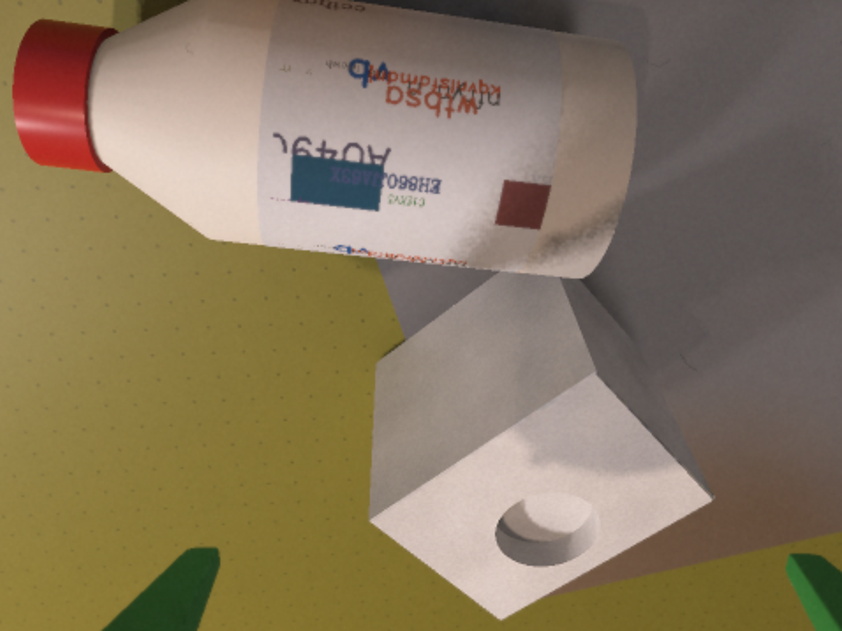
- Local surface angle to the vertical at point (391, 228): 67 degrees
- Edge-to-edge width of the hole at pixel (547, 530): 2.5 cm
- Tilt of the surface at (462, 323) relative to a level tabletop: 90 degrees
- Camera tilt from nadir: 32 degrees
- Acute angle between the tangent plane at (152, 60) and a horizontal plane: 50 degrees
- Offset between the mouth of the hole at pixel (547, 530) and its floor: 0.7 cm
